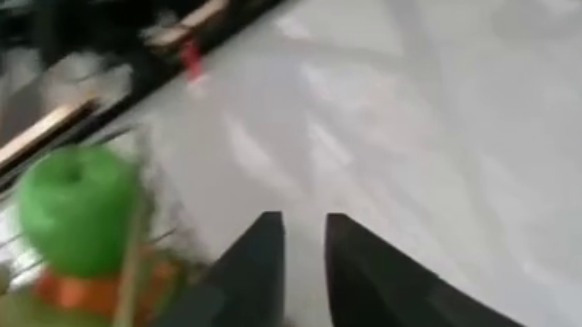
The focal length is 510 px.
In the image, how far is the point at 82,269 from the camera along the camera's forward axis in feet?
0.97

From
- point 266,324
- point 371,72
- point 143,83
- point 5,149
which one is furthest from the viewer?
point 5,149

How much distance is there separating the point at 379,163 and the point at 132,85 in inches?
16.21

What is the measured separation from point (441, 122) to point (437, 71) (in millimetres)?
65

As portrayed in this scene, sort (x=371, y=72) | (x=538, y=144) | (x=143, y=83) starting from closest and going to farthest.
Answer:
(x=538, y=144), (x=371, y=72), (x=143, y=83)

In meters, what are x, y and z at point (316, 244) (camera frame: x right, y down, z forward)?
(0.018, 0.058, 0.365)

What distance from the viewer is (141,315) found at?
0.944 ft

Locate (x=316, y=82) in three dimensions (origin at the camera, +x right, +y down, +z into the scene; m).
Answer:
(0.025, -0.081, 0.506)

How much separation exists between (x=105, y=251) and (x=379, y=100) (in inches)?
10.24

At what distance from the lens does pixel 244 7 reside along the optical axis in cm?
67.1

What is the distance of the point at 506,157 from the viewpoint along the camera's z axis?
342mm

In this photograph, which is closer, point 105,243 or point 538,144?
point 105,243

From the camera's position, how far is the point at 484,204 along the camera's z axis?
12.83 inches

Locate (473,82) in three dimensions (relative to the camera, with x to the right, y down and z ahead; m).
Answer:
(0.143, -0.064, 0.405)

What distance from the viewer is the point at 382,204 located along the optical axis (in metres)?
0.36

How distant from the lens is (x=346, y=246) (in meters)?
0.09

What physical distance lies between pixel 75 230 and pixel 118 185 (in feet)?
0.11

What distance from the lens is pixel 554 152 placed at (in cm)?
32.8

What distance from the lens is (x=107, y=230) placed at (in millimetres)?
290

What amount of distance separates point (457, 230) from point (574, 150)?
87 mm

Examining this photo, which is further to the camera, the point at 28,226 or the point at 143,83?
the point at 143,83

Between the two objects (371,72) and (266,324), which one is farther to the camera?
(371,72)

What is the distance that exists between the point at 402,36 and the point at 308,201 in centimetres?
20.1
